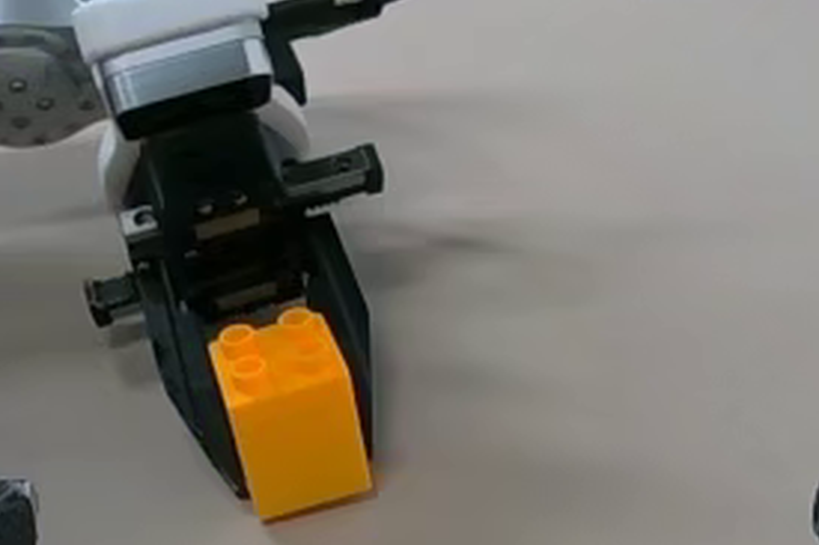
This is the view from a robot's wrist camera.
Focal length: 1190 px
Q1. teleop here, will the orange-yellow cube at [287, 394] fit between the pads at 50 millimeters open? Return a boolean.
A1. true

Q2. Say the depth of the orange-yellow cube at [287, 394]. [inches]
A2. I'd say 11.1 inches.

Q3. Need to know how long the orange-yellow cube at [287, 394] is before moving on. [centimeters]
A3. Roughly 4.8 centimeters.

